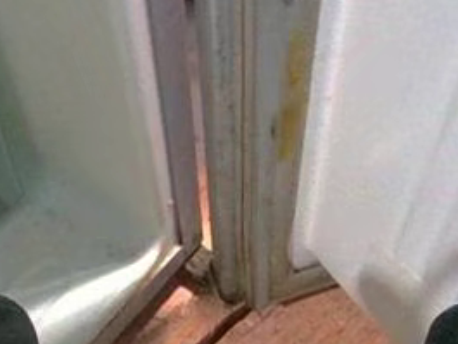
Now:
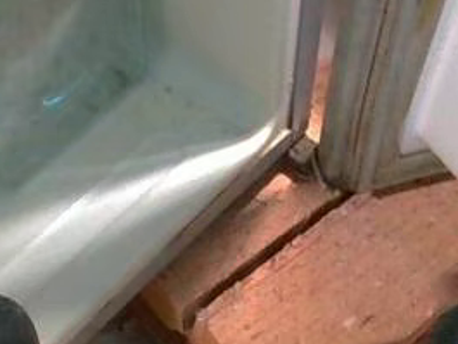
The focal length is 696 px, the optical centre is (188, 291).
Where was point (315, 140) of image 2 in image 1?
[210, 252]
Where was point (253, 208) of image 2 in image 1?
[152, 327]
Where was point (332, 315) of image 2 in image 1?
out of view
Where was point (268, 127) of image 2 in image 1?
[155, 247]
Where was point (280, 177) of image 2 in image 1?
[181, 290]
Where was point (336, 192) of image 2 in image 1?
[237, 306]
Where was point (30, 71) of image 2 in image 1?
out of view
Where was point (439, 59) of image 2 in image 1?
[314, 181]
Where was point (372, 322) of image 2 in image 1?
out of view
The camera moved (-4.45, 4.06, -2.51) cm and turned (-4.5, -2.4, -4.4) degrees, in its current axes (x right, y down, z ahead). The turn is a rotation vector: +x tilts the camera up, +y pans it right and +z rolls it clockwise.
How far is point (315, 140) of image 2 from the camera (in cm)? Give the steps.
Same point in image 1: (210, 252)
Lens distortion: small
Corrected for the turn = (210, 252) rotated by (4.5, 2.4, 4.4) degrees = (245, 200)
Shift in x = 245 − 315 = -70 px
Pixels from centre = 245 − 188 = 57 px
Depth = (focal length × move right − pixels from centre × move ahead) / shift = (696 × (-4.45) − 57 × (-2.51)) / (-70) = (-3097.2 − (-143.07)) / (-70) = -2954.13 / (-70) = 42.2 cm
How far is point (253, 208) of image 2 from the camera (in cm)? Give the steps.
Same point in image 1: (152, 327)
Lens distortion: small
Corrected for the turn = (152, 327) rotated by (4.5, 2.4, 4.4) degrees = (181, 271)
Shift in x = 181 − 253 = -72 px
Pixels from centre = 181 − 188 = -7 px
Depth = (focal length × move right − pixels from centre × move ahead) / shift = (696 × (-4.45) − (-7) × (-2.51)) / (-72) = (-3097.2 − 17.57) / (-72) = -3114.77 / (-72) = 43.3 cm
